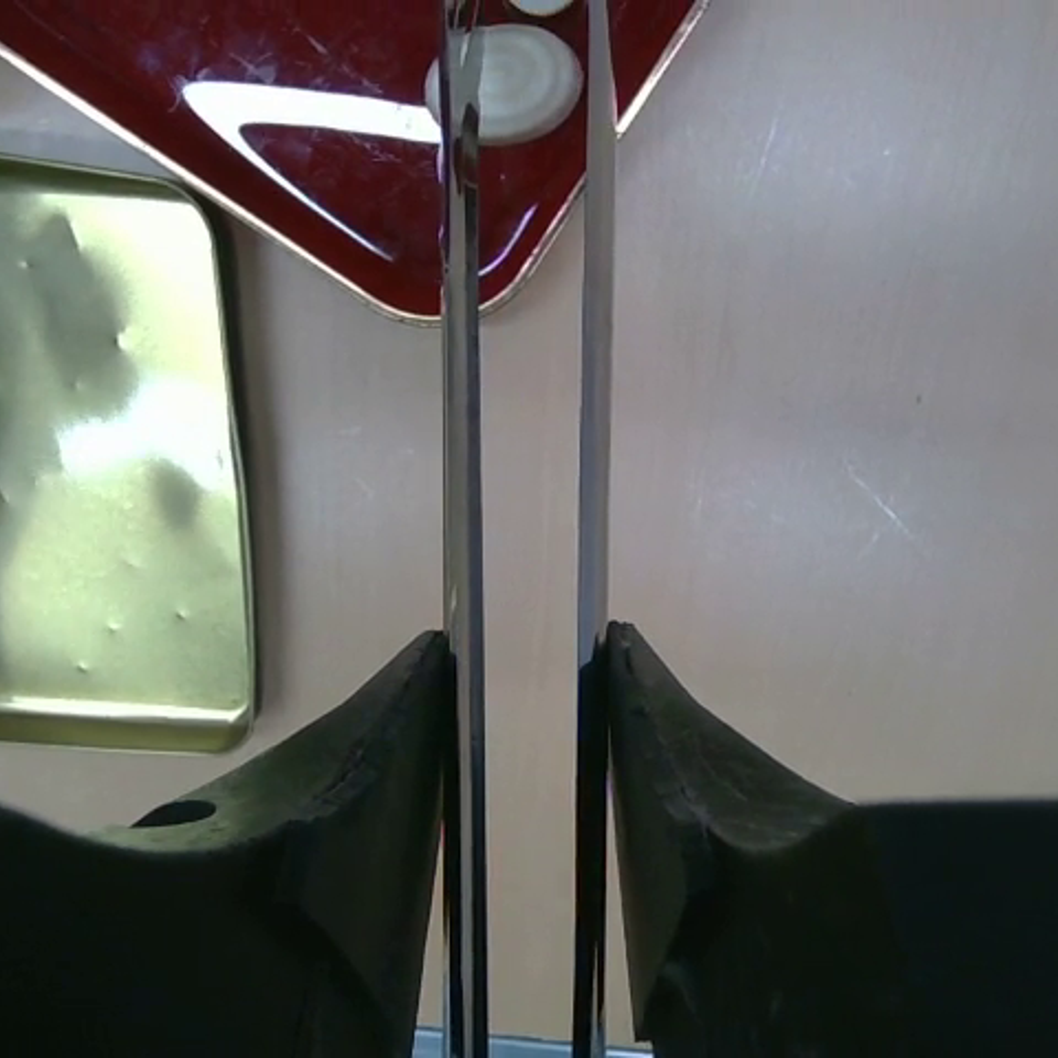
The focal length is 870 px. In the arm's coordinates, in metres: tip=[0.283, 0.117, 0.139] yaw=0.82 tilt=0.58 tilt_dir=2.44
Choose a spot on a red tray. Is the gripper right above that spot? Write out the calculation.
Red tray: at (283, 104)
Spot straight below the gripper: (556, 487)
Offset right in the image ≈ -0.067 m
Offset up in the image ≈ 0.104 m
Image right, in the arm's axes = (cos(yaw), sin(yaw)) = (cos(0.82), sin(0.82)) = (0.682, 0.731)
Image up, in the arm's axes = (-sin(yaw), cos(yaw)) = (-0.731, 0.682)
Move = offset right * image right + offset up * image up = -0.067 * (0.682, 0.731) + 0.104 * (-0.731, 0.682) = (-0.122, 0.022) m
New position = tip + move = (0.283, 0.117) + (-0.122, 0.022) = (0.161, 0.139) m
Distance to move = sqrt((-0.122)^2 + 0.022^2) = 0.124 m
Lined up (within 0.02 m)? 0.124 >= 0.02, so no
